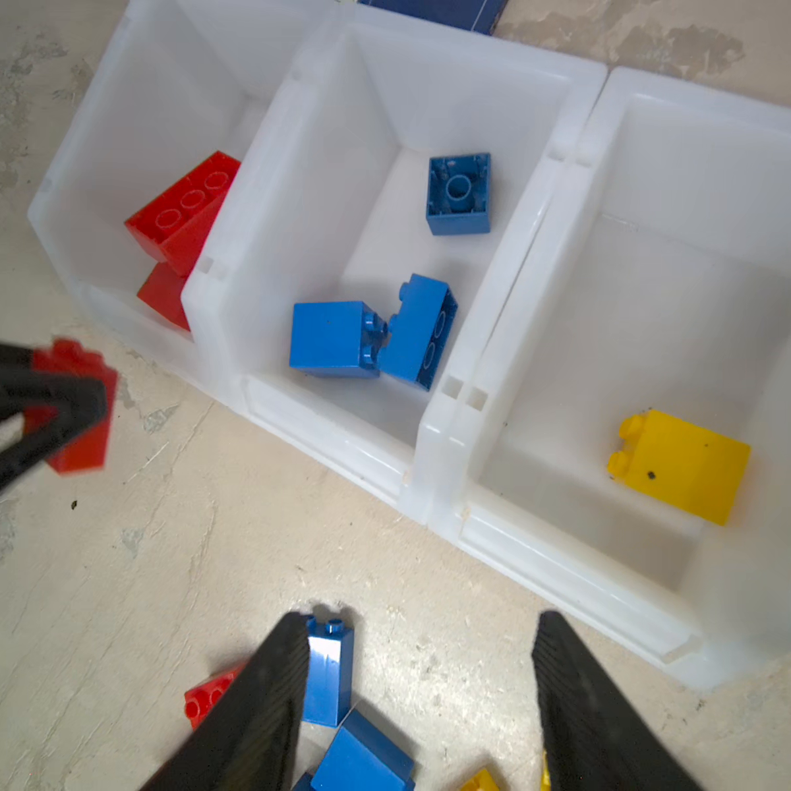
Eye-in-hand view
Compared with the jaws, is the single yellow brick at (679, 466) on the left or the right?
right
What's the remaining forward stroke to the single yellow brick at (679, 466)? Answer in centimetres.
8.4
